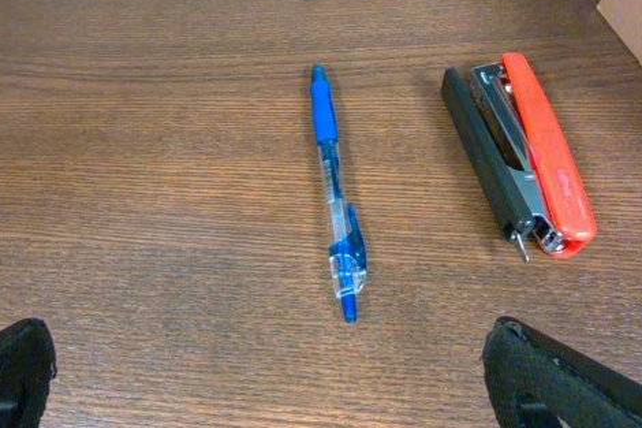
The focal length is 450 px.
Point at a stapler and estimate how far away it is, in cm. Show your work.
Position in the image: (501, 112)
Opposite edges: (481, 66), (565, 258)
Size in the image = sqrt((565 - 481)^2 + (258 - 66)^2) = 210 px
Physical size: about 10.1 cm
Depth = focal length * physical size / size in the image = 450 * 10.1 / 210 = 21.6 cm
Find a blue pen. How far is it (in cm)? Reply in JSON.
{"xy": [347, 256], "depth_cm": 19.3}
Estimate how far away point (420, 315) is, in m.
0.186
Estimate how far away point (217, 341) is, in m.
0.192
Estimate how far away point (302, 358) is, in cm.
18.4
